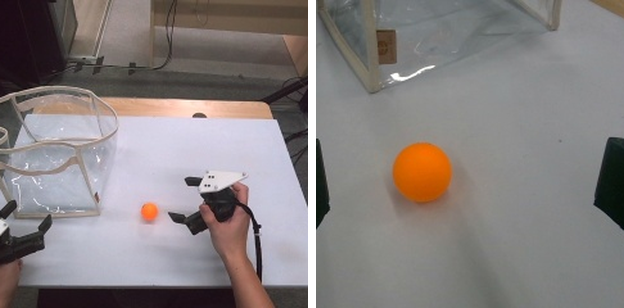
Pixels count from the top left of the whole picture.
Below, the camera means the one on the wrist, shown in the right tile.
- Please report the distance between the lens and the small tan label @ (385, 48). (in meters)
- 0.245 m
- Please identify which of point (398, 289) and point (482, 131) is nearest the camera.
- point (398, 289)
- is the ball @ (423, 173) further away than 0.4 m from cam
- no
- What distance separates point (456, 20) from the camera? (in meters)
- 0.359 m
- What's the range from the camera to point (519, 116)? (in meters)
- 0.255 m
- Depth of point (570, 180) from the viewer? (in meters)
- 0.214 m
- How far is point (489, 85) from where the picture was taken? (in meters)
- 0.280 m
- Tell me the distance between the camera and point (501, 120). (in meters)
- 0.251 m
